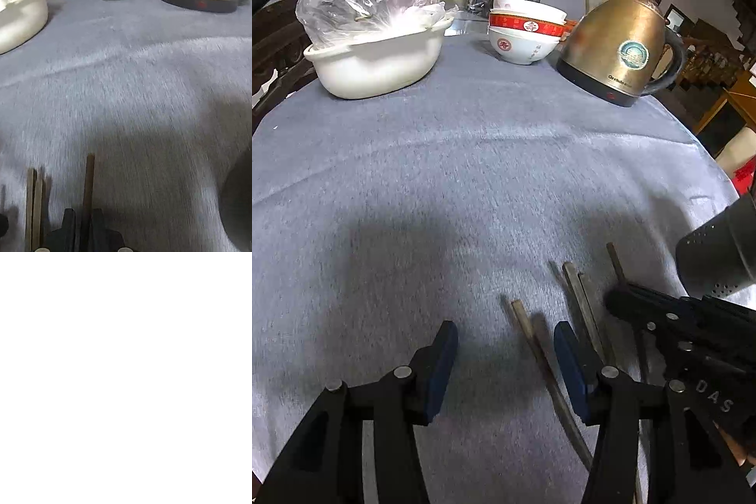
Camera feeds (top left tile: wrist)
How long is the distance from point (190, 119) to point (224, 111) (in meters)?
0.03

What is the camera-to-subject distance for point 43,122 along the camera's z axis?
0.17 meters

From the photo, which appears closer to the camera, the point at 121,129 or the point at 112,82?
the point at 121,129

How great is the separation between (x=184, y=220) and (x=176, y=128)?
68mm

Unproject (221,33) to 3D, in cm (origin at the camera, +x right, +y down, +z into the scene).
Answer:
(13.3, -12.8, 22.6)

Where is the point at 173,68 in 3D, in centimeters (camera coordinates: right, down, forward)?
(4.9, -5.7, 19.0)

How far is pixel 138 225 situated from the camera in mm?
113

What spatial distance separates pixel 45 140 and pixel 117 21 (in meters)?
0.21

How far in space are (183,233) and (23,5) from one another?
1.134 ft

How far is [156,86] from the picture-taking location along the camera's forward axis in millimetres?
179

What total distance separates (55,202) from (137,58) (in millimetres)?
163

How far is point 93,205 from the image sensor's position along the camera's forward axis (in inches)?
4.89

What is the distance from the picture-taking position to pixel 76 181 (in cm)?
13.5

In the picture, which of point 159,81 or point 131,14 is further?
point 131,14

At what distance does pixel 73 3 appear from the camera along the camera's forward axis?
0.37 meters

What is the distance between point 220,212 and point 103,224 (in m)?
0.08

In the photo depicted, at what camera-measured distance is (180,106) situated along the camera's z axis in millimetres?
162

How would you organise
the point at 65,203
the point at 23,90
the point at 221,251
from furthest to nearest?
the point at 23,90 → the point at 65,203 → the point at 221,251

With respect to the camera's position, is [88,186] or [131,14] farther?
[131,14]

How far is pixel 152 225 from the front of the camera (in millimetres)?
112

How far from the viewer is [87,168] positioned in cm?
13.6

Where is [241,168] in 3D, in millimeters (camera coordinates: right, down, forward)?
(66, 20, 96)

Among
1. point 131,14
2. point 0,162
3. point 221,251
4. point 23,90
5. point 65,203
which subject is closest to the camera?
point 221,251
